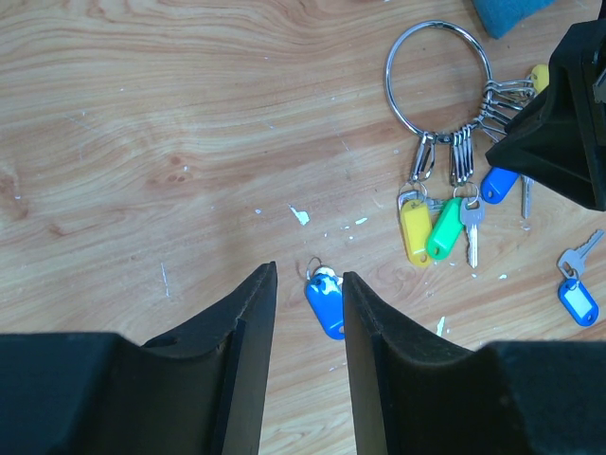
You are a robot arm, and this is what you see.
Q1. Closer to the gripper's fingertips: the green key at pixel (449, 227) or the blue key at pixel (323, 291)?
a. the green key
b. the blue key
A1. b. the blue key

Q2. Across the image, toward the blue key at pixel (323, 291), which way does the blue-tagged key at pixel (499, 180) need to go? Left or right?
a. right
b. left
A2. b. left

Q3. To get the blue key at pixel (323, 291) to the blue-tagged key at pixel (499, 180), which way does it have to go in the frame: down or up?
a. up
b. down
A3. a. up

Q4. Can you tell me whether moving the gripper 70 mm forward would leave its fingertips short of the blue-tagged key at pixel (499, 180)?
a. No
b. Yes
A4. b. Yes

